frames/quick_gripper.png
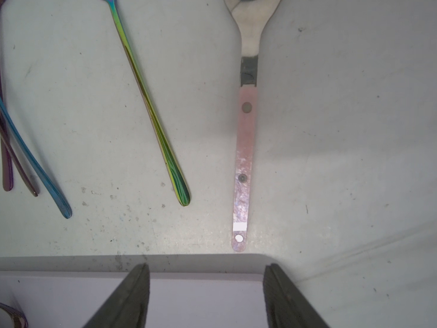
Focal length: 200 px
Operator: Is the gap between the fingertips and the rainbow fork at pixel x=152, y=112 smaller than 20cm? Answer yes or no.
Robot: yes
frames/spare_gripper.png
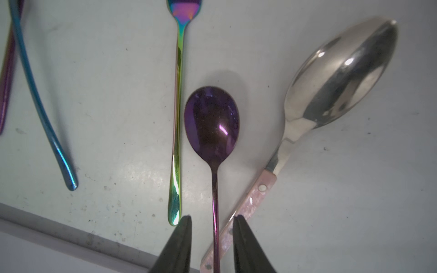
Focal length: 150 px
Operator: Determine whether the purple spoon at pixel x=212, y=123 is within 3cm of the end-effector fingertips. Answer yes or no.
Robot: no
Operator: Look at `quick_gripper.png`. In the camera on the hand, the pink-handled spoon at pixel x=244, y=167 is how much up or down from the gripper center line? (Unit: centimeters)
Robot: 2cm up relative to the gripper axis.
